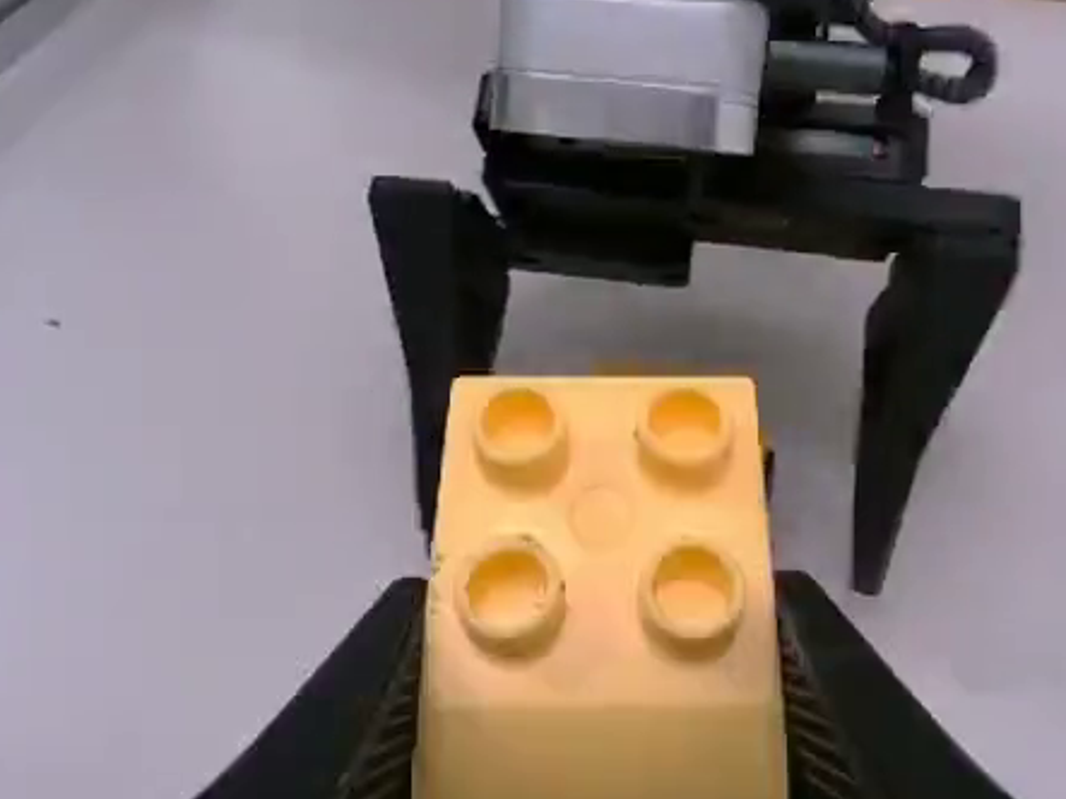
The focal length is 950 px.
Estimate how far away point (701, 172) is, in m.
0.196
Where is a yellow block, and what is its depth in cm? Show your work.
Pixel: (600, 663)
Edge pixels: (429, 613), (773, 613)
Apparent size = 773 - 429 = 344 px
True size ≈ 3.1 cm
Distance = focal length · true size / apparent size = 950 · 3.1 / 344 = 8.6 cm
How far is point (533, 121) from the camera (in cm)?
14.9
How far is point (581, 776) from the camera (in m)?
0.080
